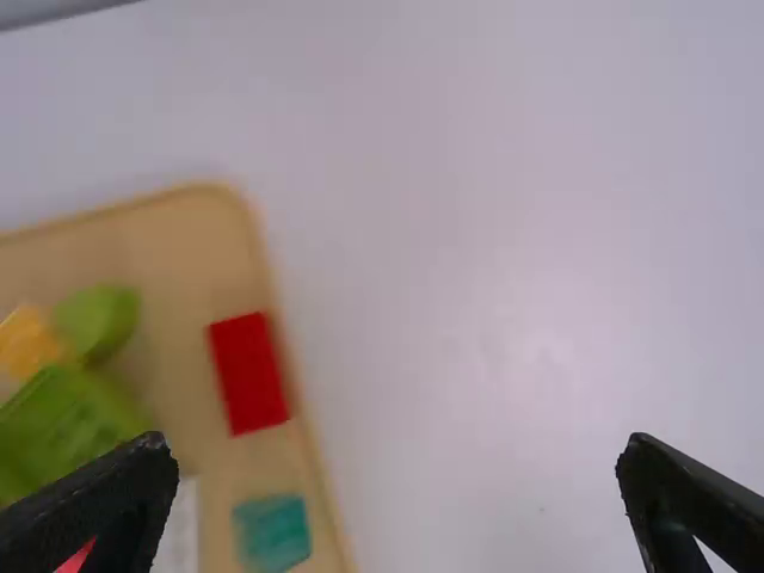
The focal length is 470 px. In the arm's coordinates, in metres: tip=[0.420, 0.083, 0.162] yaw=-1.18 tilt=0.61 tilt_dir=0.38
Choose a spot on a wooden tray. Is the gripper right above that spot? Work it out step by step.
Wooden tray: at (190, 244)
Going straight down, the gripper lands at: (391, 396)
Error right in the image ≈ -0.122 m
Error up in the image ≈ 0.092 m
Image right, in the arm's axes = (cos(yaw), sin(yaw)) = (cos(-1.18), sin(-1.18)) = (0.381, -0.925)
Image up, in the arm's axes = (-sin(yaw), cos(yaw)) = (0.925, 0.381)
Move = error right · image right + error up · image up = -0.122 · (0.381, -0.925) + 0.092 · (0.925, 0.381) = (0.039, 0.148) m
New position = tip + move = (0.420, 0.083) + (0.039, 0.148) = (0.459, 0.231) m
Length of the move = √(0.039² + 0.148²) = 0.153 m
Lined up (within 0.02 m)? 0.153 ≥ 0.02, so no
